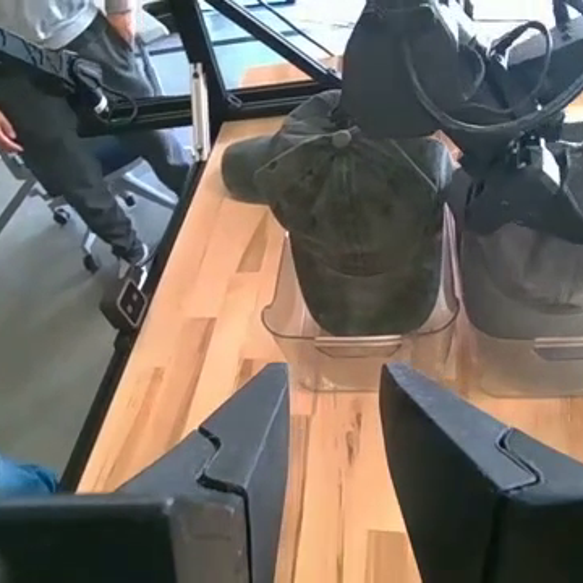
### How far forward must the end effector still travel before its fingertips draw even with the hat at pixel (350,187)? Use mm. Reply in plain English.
The fingertips would draw even with the hat at pixel (350,187) after a forward move of 360 millimetres.

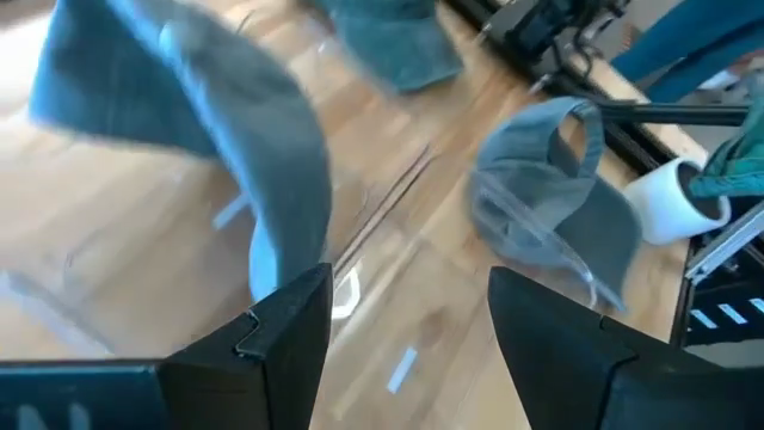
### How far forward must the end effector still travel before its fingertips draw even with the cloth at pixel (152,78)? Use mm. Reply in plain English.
The fingertips would draw even with the cloth at pixel (152,78) after a forward move of 136 millimetres.

